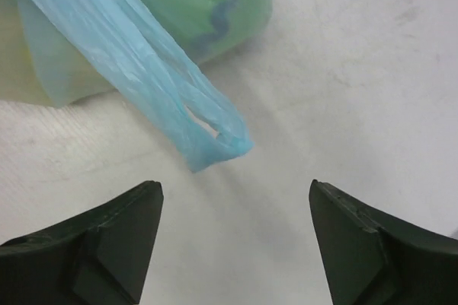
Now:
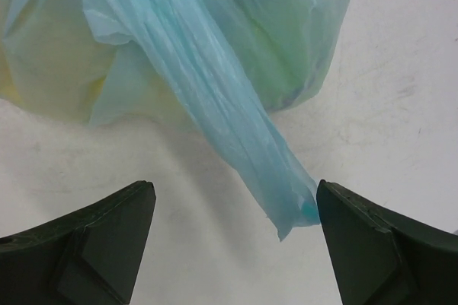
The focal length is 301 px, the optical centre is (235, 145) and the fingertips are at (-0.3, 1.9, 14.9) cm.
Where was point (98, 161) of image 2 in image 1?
[88, 145]
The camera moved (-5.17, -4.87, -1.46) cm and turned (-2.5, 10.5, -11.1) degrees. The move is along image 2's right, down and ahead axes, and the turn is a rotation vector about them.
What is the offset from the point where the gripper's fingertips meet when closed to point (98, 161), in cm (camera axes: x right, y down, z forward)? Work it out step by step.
Match in image 1: (88, 145)
Lens distortion: small
Without the rotation = (88, 145) rotated by (2.5, -10.5, 11.1) degrees = (16, 94)
Disparity in x = 16 - 98 = -82 px
Pixels from centre = 16 - 235 = -219 px
Depth = (focal length * move right - pixels from centre * move ahead) / disparity = (301 * (-5.17) - (-219) * (-1.46)) / (-82) = (-1556.17 - 319.74) / (-82) = -1875.91 / (-82) = 22.9 cm
Right of the camera = (x - centre x) * depth / focal length = (98 - 235) * 22.9 / 301 = -10.4 cm
Down from the camera = (y - centre y) * depth / focal length = (161 - 145) * 22.9 / 301 = 1.2 cm
Offset = (right, down, depth) - fingertips = (-10.4, 1.2, 22.9) - (-0.3, 1.9, 14.9) = (-10.1, -0.7, 8.0) cm
Is that point where the fingertips would close? no
